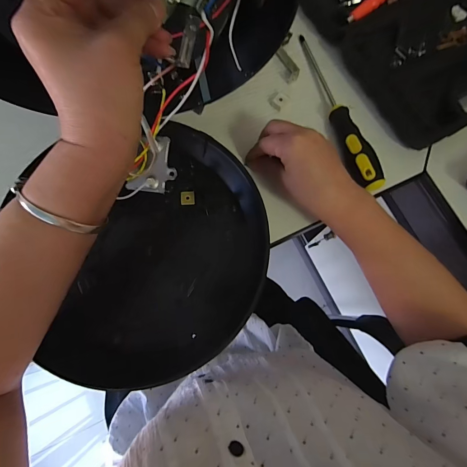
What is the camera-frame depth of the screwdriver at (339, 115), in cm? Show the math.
Edge pixels: (303, 37), (371, 192)
Physical span across the line of sight ≈ 19.5 cm
Span in pixels = √((371 - 303)² + (192 - 37)²) = 169 px
Focal length ≈ 300 px
Depth = focal length × physical span / span in pixels = 300 × 19.5 / 169 = 34.6 cm
